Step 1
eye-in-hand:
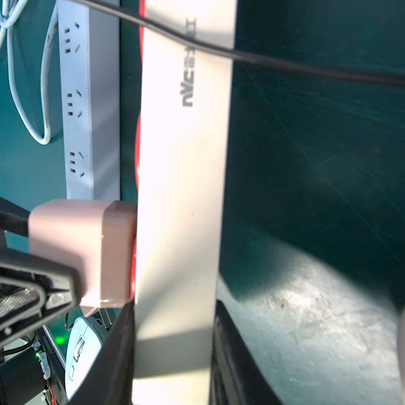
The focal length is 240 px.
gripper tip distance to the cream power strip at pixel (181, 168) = 0.061 m
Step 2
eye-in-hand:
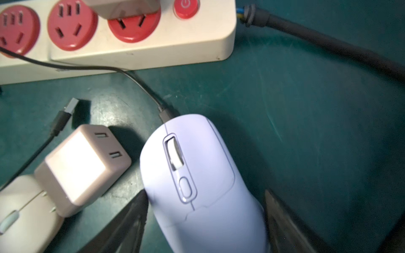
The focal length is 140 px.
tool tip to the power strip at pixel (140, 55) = 0.106 m
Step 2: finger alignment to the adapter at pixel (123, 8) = Left: 0.050 m, then up: 0.106 m
